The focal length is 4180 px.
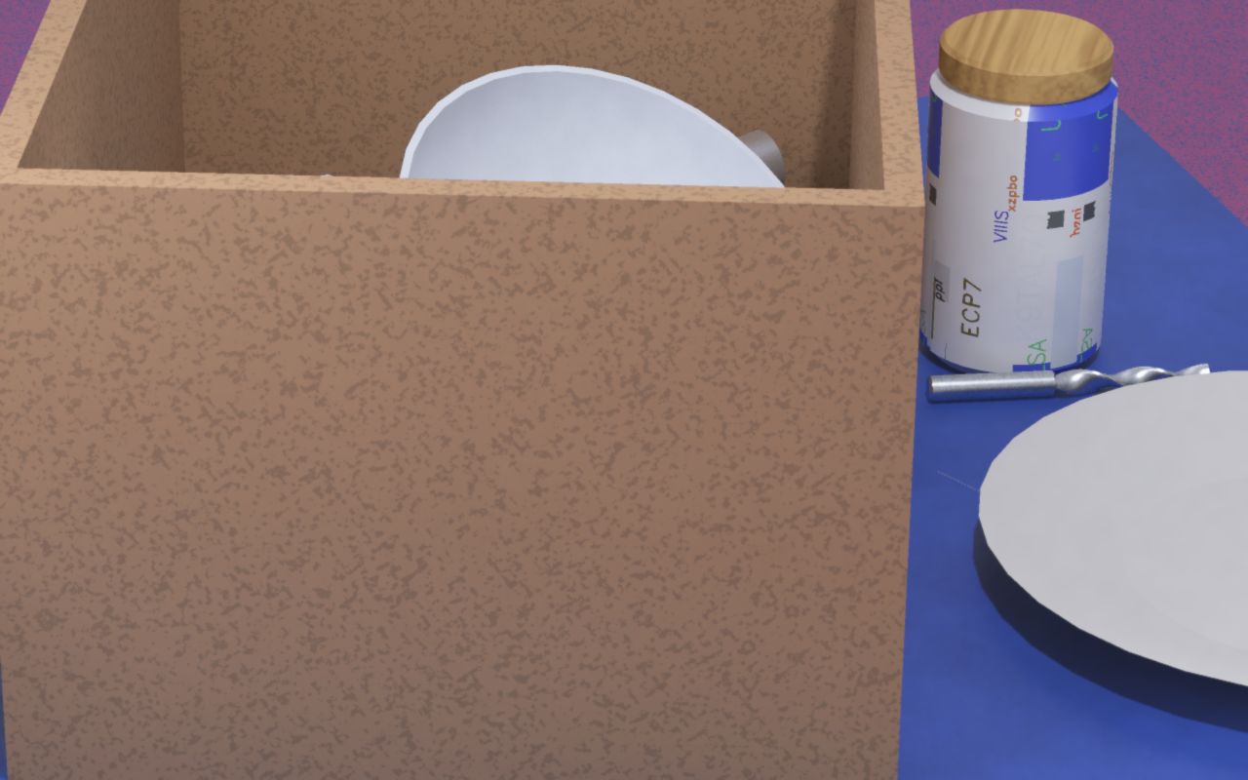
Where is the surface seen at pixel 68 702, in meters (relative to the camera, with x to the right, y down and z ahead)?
(-0.186, 0.105, 1.401)

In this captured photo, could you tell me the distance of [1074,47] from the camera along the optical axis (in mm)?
1661

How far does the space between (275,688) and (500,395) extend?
5.29 inches

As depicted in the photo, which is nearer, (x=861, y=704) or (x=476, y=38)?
(x=861, y=704)

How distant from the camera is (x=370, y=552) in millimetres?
1372

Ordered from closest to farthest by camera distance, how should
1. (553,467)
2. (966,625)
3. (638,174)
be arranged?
1. (553,467)
2. (966,625)
3. (638,174)

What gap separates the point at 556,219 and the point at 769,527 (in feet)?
0.422

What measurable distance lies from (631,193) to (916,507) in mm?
323

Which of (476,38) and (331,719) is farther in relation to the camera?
(476,38)

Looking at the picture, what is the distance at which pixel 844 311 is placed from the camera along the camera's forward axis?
132.7 cm

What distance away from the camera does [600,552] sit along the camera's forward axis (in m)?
1.369

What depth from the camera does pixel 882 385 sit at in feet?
4.391

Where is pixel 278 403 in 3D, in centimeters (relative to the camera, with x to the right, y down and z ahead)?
(-11.1, 0.4, 134.8)

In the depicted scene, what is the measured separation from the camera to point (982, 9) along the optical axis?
461.7 cm

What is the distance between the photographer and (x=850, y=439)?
1.347 metres

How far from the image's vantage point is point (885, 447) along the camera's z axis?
1.348 m

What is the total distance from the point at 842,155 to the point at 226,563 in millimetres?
440
